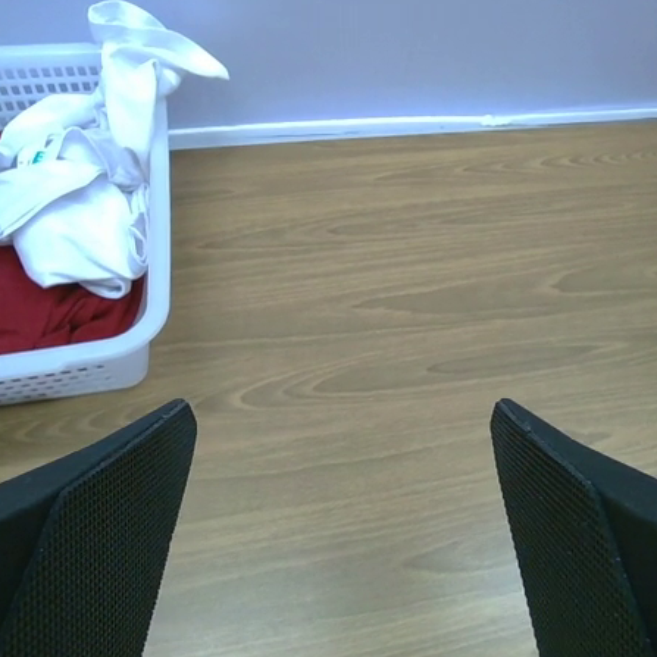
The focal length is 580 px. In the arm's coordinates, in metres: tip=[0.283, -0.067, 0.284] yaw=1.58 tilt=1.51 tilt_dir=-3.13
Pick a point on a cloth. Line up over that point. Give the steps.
Cloth: at (60, 185)
Going straight down, the gripper lands at: (325, 621)
Error right in the picture ~ -0.216 m
Error up in the picture ~ 0.282 m
Picture right, in the arm's axes = (cos(yaw), sin(yaw)) = (cos(1.58), sin(1.58)) = (-0.009, 1.000)
Picture up, in the arm's axes = (-sin(yaw), cos(yaw)) = (-1.000, -0.009)
Move = error right * picture right + error up * picture up = -0.216 * (-0.009, 1.000) + 0.282 * (-1.000, -0.009) = (-0.280, -0.219) m
Target = tip + move = (0.283, -0.067) + (-0.280, -0.219) = (0.003, -0.286) m
Distance to move = sqrt((-0.280)**2 + (-0.219)**2) = 0.355 m
Lined up before the move (within 0.02 m)? 0.355 >= 0.02, so no
